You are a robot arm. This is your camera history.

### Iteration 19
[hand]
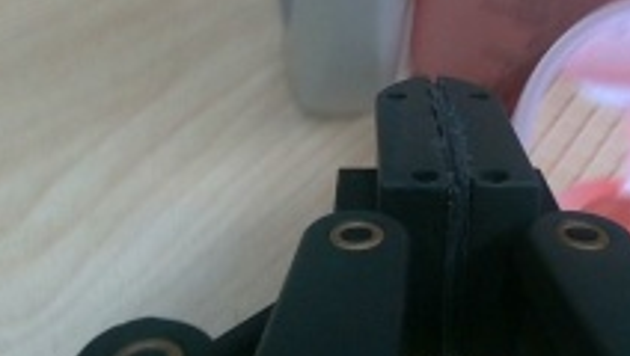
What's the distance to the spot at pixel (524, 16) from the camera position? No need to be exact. about 15 centimetres
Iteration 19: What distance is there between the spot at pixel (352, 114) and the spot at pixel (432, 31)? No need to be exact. about 4 centimetres

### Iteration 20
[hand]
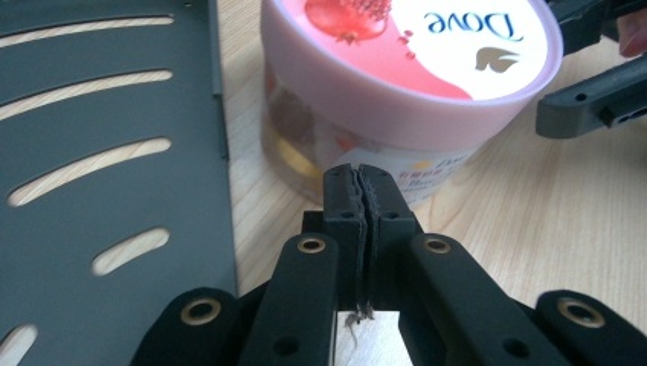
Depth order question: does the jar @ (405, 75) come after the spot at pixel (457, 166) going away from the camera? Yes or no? no
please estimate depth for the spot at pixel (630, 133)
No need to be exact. about 20 centimetres
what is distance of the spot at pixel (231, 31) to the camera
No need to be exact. about 18 centimetres
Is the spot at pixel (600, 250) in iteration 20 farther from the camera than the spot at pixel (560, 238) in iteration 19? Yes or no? yes

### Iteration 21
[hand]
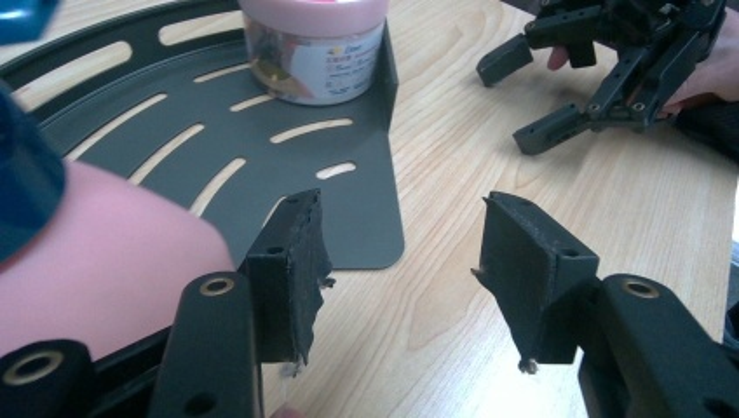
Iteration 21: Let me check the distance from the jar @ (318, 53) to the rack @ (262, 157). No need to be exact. about 7 centimetres

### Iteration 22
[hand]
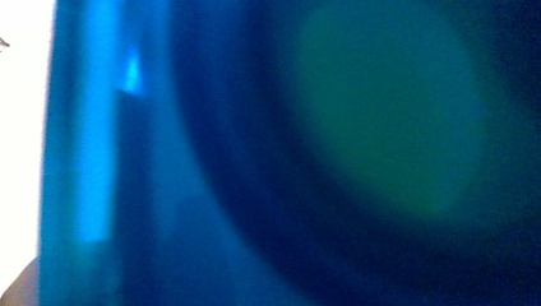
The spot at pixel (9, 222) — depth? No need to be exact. about 21 centimetres
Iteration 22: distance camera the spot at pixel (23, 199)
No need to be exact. about 21 centimetres
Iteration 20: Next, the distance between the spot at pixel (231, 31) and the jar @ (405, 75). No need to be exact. about 14 centimetres
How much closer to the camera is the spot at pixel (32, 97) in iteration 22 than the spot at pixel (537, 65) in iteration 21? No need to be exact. 10 centimetres
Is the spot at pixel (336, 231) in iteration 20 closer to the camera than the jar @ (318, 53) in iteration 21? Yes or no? yes
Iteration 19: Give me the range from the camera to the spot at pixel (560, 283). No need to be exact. about 6 centimetres
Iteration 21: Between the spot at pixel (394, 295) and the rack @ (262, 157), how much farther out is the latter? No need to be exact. about 4 centimetres
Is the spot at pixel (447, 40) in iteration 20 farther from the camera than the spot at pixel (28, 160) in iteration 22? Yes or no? no
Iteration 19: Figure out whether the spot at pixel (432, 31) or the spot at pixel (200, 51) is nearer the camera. the spot at pixel (432, 31)
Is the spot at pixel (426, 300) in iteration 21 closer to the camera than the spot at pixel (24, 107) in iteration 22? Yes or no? yes
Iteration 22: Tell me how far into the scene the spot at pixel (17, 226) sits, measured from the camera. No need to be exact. about 21 centimetres
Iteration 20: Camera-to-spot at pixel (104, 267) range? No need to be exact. about 11 centimetres
